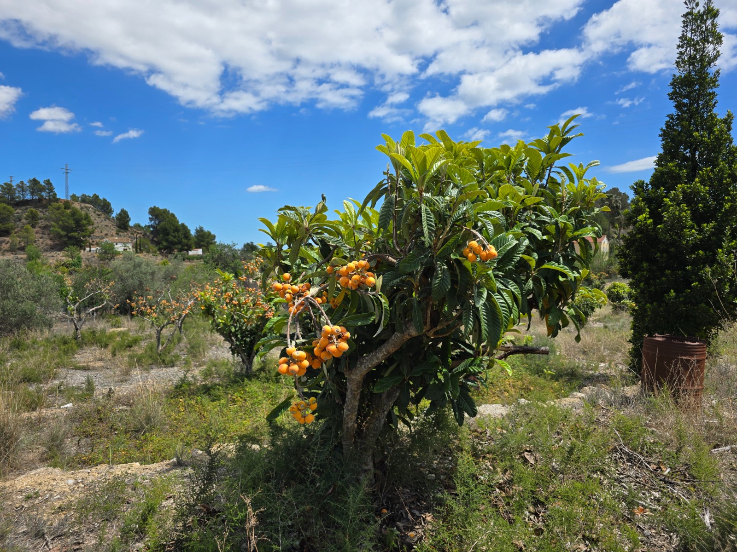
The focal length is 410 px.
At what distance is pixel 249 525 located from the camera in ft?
5.74

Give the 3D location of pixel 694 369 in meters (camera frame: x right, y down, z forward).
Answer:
(3.20, 0.92, 3.97)

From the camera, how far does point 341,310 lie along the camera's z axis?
1.87 meters

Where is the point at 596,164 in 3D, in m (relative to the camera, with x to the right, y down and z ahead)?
(1.26, -0.62, 2.24)

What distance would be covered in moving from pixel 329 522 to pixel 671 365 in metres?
3.80

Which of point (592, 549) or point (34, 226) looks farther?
point (34, 226)

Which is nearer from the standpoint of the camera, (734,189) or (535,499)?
(535,499)

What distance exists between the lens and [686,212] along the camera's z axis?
15.0 ft

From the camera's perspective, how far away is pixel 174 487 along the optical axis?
108 inches

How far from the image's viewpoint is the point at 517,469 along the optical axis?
8.21 feet

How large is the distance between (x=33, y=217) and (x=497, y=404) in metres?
47.2

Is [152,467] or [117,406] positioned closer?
[152,467]

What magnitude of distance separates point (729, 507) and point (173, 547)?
9.40 feet

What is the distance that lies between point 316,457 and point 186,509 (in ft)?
2.48

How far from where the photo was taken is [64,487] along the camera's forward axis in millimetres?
2955

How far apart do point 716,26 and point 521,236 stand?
5.87 metres

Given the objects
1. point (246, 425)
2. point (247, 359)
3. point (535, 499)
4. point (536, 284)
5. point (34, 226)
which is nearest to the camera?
point (536, 284)

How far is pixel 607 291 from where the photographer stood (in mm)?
12766

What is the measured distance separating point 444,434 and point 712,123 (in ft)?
17.5

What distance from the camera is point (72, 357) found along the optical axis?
8359mm

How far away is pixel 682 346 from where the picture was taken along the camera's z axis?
13.2 feet

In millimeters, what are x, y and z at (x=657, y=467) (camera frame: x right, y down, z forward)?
(1991, 1324, 2799)

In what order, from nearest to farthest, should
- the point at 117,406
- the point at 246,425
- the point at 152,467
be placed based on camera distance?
the point at 152,467 < the point at 246,425 < the point at 117,406
